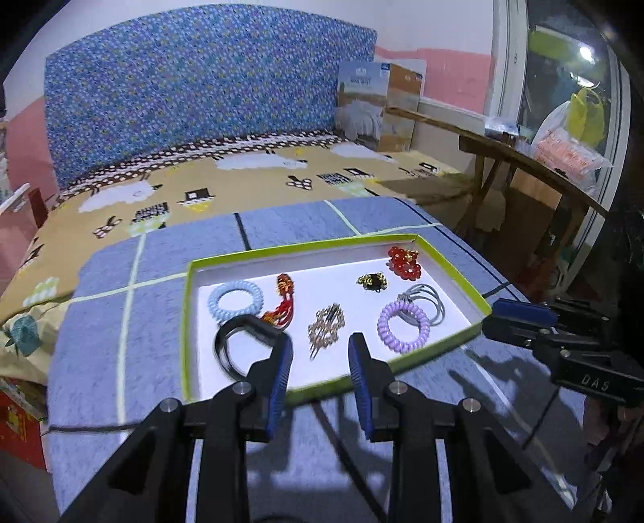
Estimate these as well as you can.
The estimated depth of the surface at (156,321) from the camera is 20.3 cm.
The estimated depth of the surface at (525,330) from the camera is 11.6 cm.
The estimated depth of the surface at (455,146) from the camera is 106.4 cm.
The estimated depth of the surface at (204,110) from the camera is 94.6 cm.
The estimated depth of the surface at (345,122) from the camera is 125.7 cm.
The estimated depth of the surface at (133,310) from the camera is 20.7 cm.
